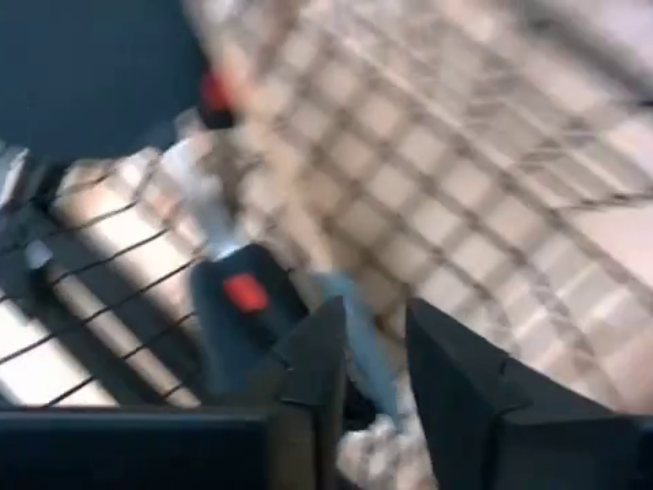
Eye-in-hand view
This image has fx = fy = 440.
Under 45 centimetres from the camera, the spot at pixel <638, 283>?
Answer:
Yes
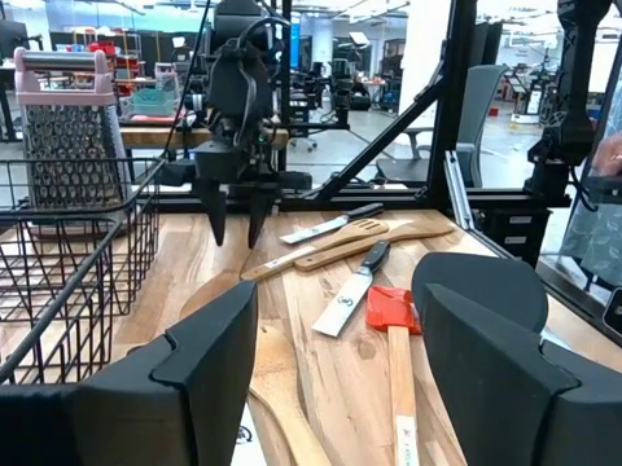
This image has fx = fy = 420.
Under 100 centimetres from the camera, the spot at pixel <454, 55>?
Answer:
Yes
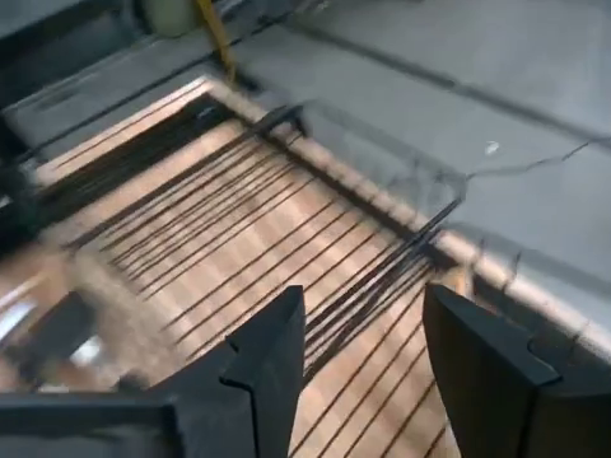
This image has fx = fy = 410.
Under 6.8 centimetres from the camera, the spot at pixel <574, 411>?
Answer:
Yes
